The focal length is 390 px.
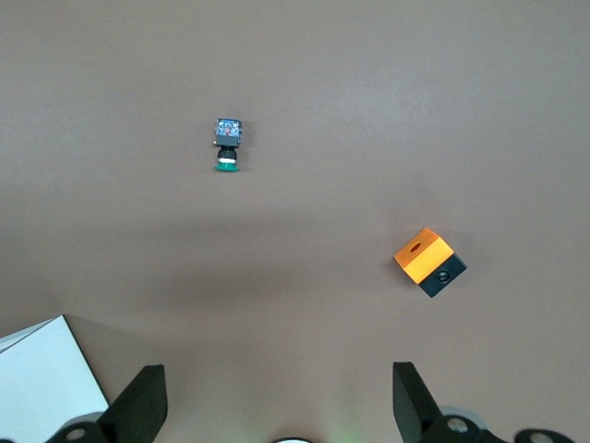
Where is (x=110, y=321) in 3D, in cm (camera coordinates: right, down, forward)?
(-32.9, 17.9, 68.8)

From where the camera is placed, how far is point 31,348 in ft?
1.955

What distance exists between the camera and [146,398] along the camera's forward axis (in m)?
0.130

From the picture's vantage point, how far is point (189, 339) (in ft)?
2.254

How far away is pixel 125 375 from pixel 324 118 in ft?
1.900

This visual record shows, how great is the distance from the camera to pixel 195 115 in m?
0.615

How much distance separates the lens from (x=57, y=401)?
607 millimetres

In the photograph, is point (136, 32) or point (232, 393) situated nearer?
point (136, 32)

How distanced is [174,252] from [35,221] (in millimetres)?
244

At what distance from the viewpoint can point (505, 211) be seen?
613 millimetres

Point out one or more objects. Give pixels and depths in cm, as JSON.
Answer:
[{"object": "orange box", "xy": [429, 261], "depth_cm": 55.9}]

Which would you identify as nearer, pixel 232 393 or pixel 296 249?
pixel 296 249

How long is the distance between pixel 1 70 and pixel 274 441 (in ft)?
2.572

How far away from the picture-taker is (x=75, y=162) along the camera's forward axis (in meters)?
0.640

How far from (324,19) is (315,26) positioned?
0.016m

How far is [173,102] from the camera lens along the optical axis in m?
0.614

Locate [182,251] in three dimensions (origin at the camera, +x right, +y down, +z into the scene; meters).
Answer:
(-0.190, 0.052, 0.658)
